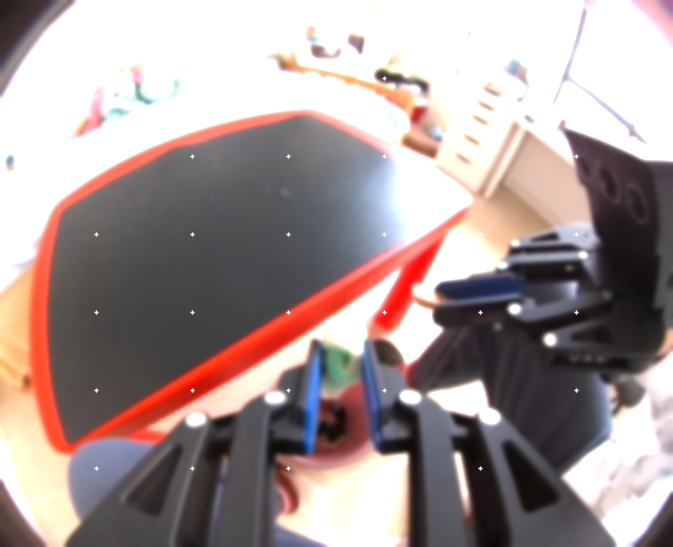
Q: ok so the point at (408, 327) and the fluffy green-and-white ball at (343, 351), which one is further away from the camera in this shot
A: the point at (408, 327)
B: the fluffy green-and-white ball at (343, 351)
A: A
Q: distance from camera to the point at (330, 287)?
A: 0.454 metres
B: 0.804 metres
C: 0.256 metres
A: C
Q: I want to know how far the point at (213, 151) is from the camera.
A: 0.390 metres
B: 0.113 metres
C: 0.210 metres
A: A
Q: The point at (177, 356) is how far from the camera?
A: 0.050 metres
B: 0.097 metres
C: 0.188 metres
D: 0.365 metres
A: C
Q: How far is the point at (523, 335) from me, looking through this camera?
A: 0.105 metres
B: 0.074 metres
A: A
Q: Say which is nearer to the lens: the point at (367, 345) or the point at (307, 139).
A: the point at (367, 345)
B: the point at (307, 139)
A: A
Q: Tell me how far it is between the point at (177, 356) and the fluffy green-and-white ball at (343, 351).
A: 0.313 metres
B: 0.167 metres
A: B
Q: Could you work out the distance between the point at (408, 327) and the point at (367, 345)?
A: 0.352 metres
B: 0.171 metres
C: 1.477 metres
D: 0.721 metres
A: D
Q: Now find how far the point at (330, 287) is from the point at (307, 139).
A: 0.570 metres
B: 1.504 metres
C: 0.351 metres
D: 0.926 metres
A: C
